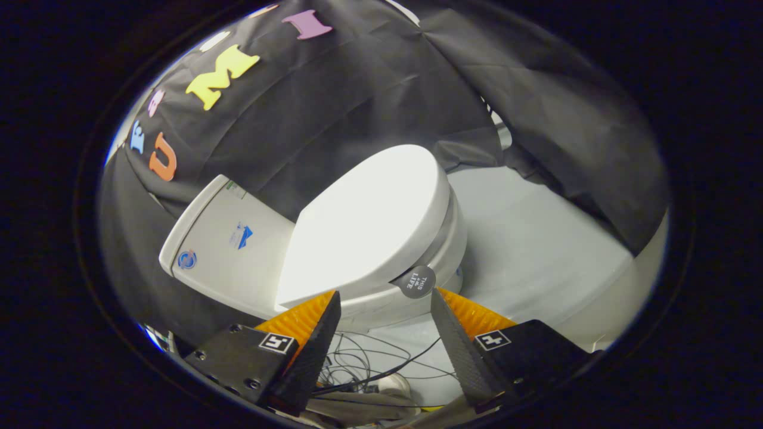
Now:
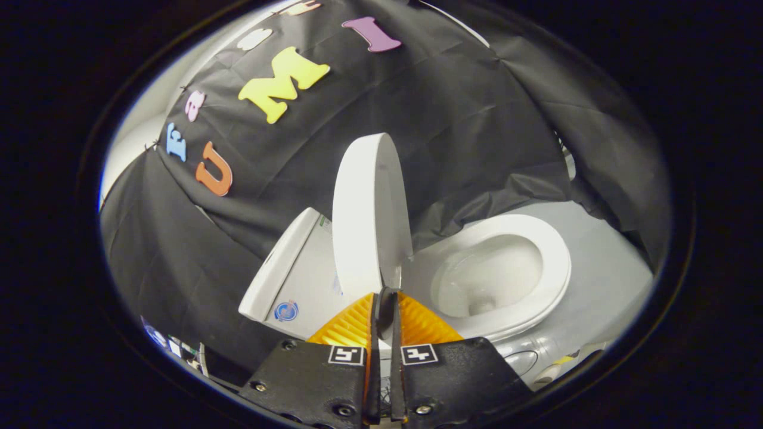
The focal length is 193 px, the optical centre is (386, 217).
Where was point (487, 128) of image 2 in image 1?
[405, 96]
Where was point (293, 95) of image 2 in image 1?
[226, 84]
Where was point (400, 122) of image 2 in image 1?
[320, 97]
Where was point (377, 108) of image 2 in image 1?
[296, 86]
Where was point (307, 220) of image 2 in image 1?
[215, 184]
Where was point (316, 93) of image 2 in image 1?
[246, 80]
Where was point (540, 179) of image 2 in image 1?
[468, 145]
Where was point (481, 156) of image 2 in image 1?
[399, 124]
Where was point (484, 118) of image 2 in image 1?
[403, 87]
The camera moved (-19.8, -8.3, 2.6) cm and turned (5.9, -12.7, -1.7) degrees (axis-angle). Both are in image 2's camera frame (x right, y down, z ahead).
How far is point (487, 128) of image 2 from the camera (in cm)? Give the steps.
Same point in image 1: (405, 96)
Lens distortion: too large to triangulate
Depth ≈ 70.6 cm
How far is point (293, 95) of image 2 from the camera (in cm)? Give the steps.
Same point in image 1: (226, 84)
Lens distortion: too large to triangulate
Depth ≈ 59.7 cm
